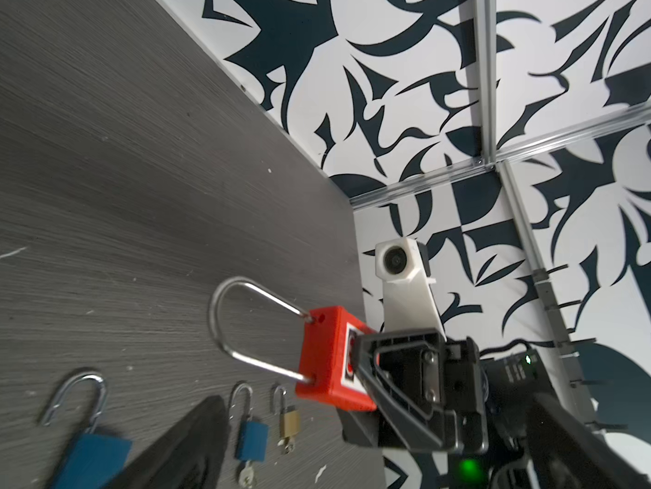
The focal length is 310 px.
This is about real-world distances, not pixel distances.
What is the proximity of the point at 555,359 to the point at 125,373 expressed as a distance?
2.555 ft

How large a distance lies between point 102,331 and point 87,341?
1.2 centimetres

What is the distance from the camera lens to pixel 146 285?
320 mm

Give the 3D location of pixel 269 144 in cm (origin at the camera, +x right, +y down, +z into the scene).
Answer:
(-9.6, -17.0, 57.8)

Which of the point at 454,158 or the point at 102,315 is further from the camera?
the point at 454,158

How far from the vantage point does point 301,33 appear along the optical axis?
0.506 m

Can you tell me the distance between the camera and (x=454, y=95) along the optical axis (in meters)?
0.628

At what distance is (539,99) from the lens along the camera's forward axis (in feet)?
2.071

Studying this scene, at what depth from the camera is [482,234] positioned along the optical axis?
0.782 m

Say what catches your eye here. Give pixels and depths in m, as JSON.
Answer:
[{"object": "key", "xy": [248, 476], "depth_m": 0.362}]

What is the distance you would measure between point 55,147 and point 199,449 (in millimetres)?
287

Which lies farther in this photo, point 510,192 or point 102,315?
point 510,192

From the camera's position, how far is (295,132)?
0.700m

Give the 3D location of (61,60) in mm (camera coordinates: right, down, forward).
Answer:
(-222, -147, 301)

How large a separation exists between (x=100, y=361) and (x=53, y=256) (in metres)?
0.082

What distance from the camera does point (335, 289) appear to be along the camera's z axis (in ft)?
2.262

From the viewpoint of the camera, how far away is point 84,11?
33.0 centimetres

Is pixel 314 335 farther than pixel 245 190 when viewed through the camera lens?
No
